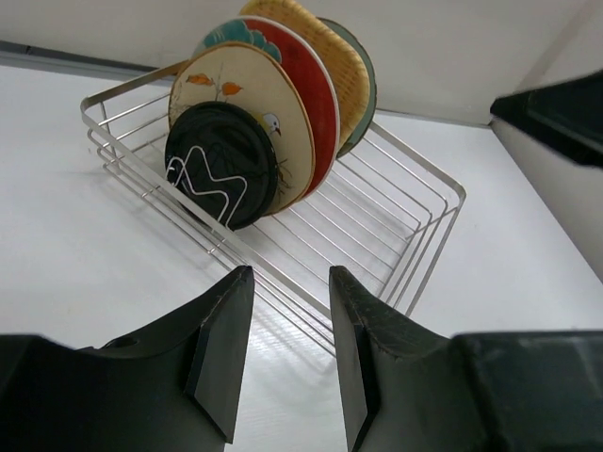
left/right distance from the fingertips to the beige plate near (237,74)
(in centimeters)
Left by 6.4 cm.

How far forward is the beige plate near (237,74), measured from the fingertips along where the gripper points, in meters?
0.295 m.

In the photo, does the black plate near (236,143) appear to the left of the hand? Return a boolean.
True

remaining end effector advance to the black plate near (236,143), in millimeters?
251 mm.

